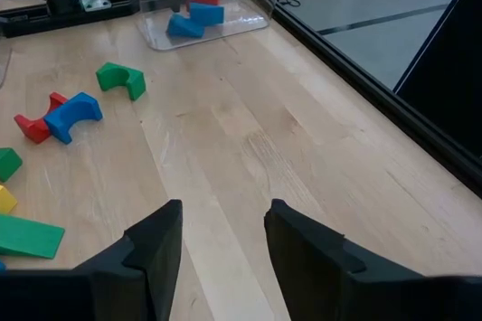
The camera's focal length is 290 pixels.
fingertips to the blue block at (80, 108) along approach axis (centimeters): 27.1
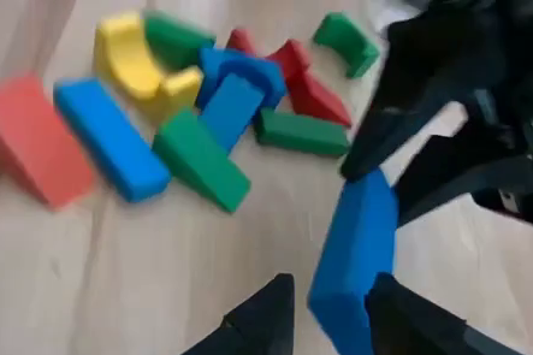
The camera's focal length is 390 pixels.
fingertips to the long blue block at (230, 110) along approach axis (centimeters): 17.4
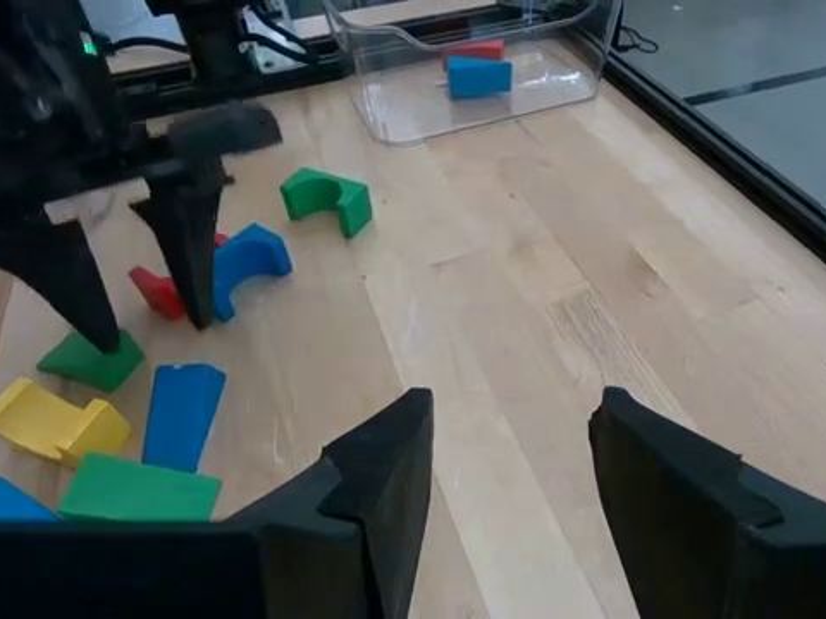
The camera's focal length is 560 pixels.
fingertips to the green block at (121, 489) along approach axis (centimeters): 12.4
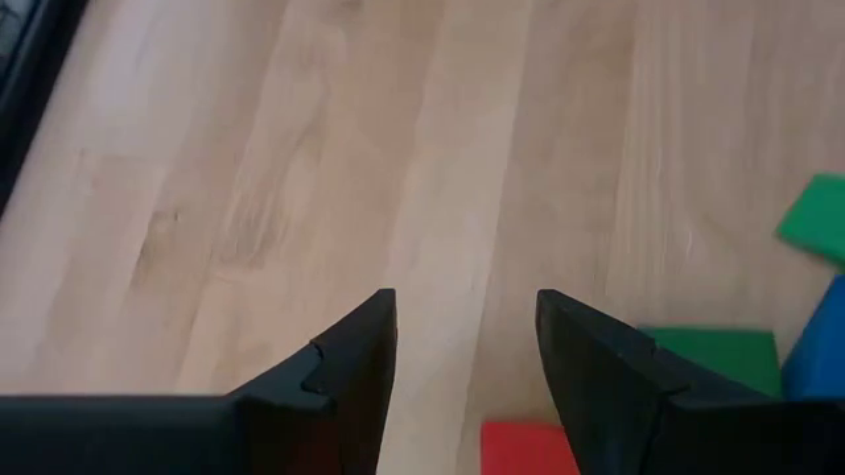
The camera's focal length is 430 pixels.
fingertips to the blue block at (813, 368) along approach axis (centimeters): 1.8
